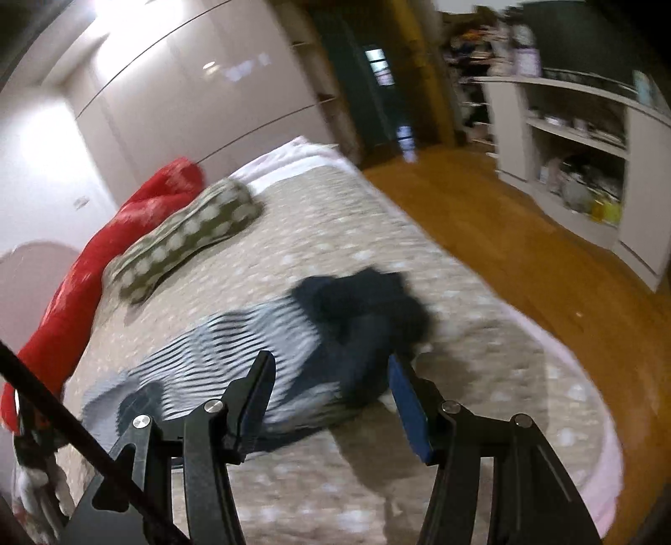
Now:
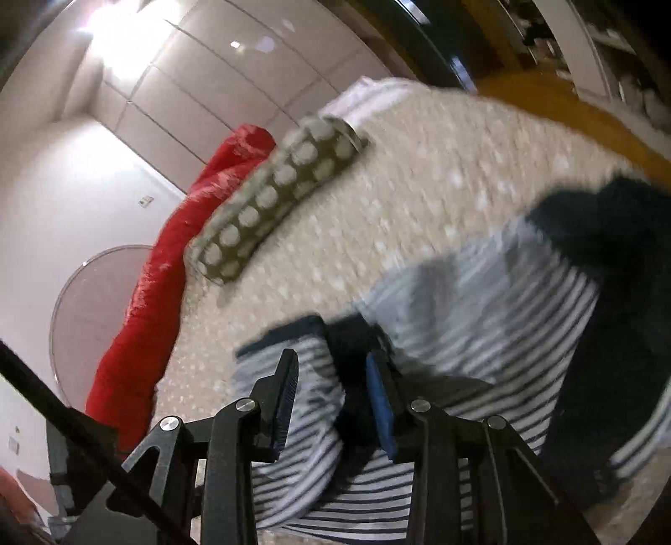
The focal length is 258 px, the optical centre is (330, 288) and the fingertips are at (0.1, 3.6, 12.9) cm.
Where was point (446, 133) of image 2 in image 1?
[304, 221]
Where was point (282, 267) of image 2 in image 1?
[173, 301]
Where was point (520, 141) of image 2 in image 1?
[346, 235]
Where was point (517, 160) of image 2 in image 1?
[333, 251]
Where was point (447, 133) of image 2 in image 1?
[305, 221]
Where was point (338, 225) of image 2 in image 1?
[215, 278]
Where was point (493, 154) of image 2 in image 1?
[319, 244]
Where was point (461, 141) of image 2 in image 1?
[307, 231]
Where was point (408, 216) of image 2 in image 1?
[251, 284]
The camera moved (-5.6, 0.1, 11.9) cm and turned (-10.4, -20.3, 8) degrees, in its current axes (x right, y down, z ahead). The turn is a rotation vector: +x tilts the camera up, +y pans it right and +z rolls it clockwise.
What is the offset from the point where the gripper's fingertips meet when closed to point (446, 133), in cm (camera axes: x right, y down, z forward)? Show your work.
Match in image 1: (304, 221)
Lens distortion: too large to triangulate
Estimated depth: about 22.8 cm
Right of the camera: about 12.9 cm
Down from the camera: about -17.3 cm
Offset = (right, down, depth) - fingertips = (12.9, -17.3, 22.8) - (0.1, 3.6, 12.9) = (12.8, -20.9, 9.9) cm
Between the fingers? no
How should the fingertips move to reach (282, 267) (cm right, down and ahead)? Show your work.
Match in image 1: (173, 301)
Lens distortion: too large to triangulate
Estimated depth: about 34.2 cm
Right of the camera: about -6.5 cm
Down from the camera: about -2.9 cm
Offset = (right, down, depth) - fingertips = (-6.5, -2.9, 34.2) - (0.1, 3.6, 12.9) = (-6.6, -6.5, 21.3) cm
Between the fingers? no
